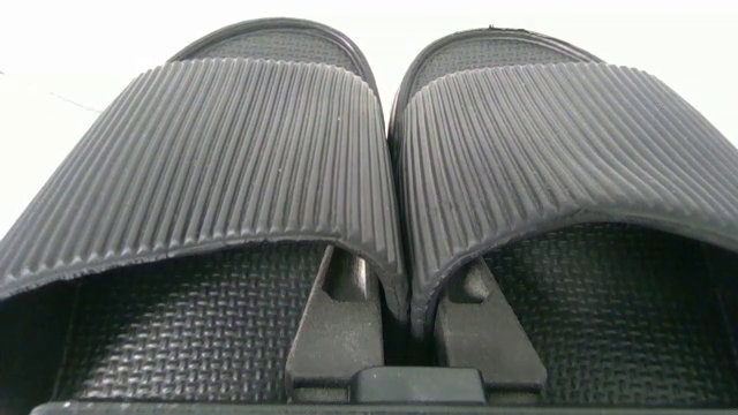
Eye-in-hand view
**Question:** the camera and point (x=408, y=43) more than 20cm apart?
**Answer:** Yes.

